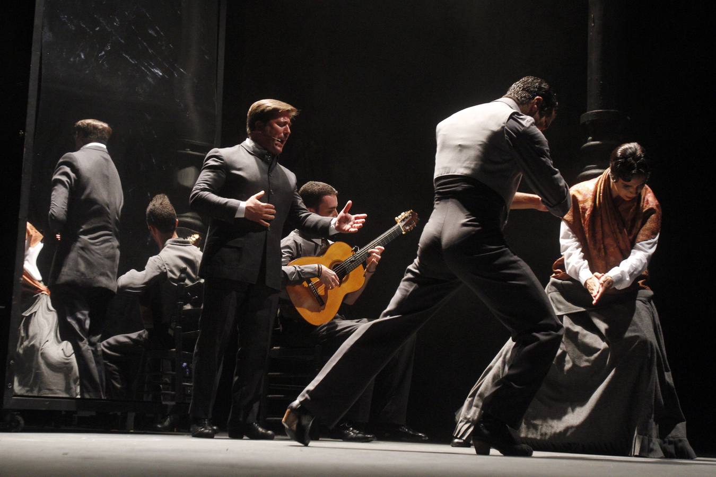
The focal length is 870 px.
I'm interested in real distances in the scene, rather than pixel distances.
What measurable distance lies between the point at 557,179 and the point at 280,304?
2.39 m

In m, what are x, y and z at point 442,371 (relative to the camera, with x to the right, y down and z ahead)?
(0.60, 0.95, 6.16)

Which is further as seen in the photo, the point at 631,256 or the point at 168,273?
the point at 168,273

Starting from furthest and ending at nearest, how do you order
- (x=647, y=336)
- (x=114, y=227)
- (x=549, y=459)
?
1. (x=114, y=227)
2. (x=647, y=336)
3. (x=549, y=459)

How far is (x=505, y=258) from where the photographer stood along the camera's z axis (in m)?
3.41

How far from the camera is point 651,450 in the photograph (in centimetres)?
401

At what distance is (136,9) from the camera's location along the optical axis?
5465 mm

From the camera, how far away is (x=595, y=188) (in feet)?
14.5

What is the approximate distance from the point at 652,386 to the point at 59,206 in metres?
3.24

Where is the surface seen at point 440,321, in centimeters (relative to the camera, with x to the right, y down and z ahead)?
(59, 60, 620)

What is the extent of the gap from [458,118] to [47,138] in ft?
7.99

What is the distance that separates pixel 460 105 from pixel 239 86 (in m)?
1.93

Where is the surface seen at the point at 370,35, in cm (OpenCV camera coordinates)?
(10, -160, 681)

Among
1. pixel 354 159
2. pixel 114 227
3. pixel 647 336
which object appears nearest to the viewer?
pixel 647 336

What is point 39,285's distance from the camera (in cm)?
471

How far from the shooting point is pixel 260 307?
4504mm

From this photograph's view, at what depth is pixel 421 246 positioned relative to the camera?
3543 millimetres

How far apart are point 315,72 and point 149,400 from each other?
3.06 m

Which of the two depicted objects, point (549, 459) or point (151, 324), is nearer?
point (549, 459)

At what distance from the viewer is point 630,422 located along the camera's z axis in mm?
4066

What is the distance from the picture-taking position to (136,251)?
5277 mm

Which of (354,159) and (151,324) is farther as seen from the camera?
(354,159)

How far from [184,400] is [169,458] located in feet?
9.22
